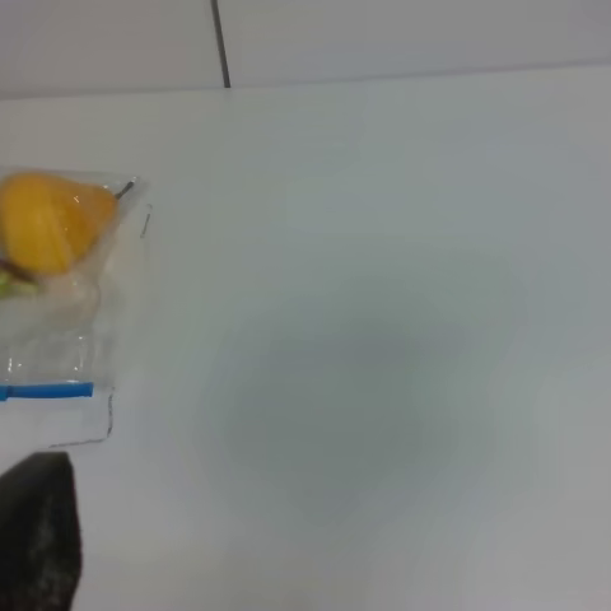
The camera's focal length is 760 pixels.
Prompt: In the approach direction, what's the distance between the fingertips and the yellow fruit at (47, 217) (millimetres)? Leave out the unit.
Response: 374

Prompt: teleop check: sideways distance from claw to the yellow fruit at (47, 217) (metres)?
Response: 0.175 left

